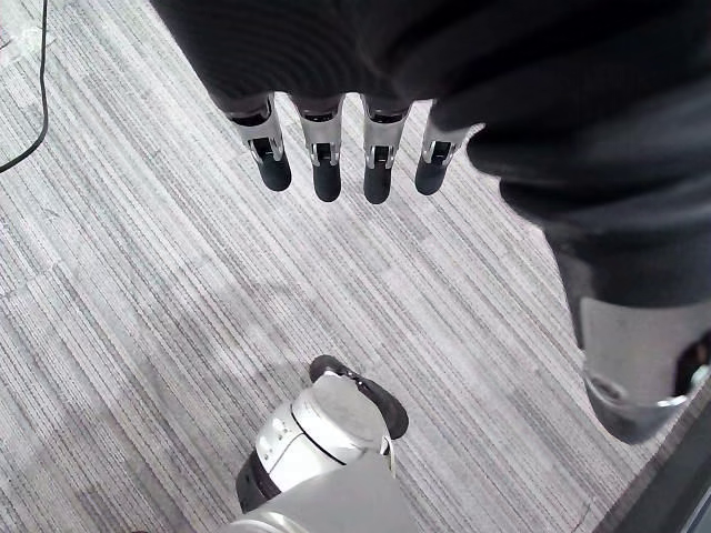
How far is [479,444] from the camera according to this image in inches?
22.47

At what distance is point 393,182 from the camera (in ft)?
2.129

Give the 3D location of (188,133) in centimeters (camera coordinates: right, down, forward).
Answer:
(-32.1, -25.9, 61.6)

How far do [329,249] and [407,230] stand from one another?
0.492 feet

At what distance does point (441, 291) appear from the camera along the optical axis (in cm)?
61.7

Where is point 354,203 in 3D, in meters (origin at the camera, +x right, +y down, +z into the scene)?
(-0.019, -0.136, 0.630)

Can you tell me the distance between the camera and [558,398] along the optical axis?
60.7cm

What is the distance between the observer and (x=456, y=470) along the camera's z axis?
0.556 meters

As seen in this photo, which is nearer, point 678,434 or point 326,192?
point 326,192

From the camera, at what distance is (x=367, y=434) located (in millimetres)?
269

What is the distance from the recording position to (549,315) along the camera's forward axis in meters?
0.638

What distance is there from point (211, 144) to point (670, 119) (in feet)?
2.264

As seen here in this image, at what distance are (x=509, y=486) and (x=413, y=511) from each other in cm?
16.6

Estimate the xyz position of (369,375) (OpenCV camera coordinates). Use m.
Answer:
(0.007, 0.168, 0.570)

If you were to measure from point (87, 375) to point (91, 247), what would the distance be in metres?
0.205

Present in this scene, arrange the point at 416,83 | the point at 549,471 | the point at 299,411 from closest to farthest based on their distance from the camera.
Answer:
the point at 416,83, the point at 299,411, the point at 549,471

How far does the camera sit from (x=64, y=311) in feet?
1.733

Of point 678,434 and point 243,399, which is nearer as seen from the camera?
point 243,399

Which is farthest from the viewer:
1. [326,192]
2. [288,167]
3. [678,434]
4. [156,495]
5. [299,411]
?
[678,434]

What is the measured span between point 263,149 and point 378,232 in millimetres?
487

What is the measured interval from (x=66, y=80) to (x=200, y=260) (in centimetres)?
42.1

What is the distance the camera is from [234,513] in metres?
0.500

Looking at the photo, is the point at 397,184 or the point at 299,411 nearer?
the point at 299,411
